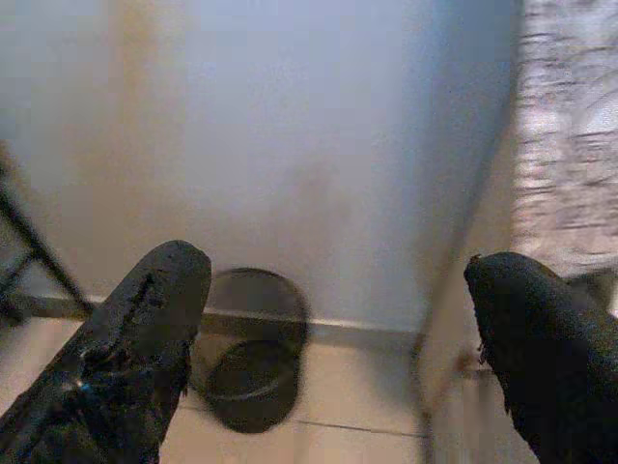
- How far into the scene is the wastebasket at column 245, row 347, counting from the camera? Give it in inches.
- Close to 33.5 inches.
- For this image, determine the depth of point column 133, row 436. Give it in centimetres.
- Close to 6.2 centimetres.
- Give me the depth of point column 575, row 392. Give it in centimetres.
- Maybe 6.4 centimetres.
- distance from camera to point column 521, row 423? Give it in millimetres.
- It's about 76 millimetres away.
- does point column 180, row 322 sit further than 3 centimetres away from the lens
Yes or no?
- yes
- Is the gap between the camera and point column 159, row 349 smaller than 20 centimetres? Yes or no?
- yes
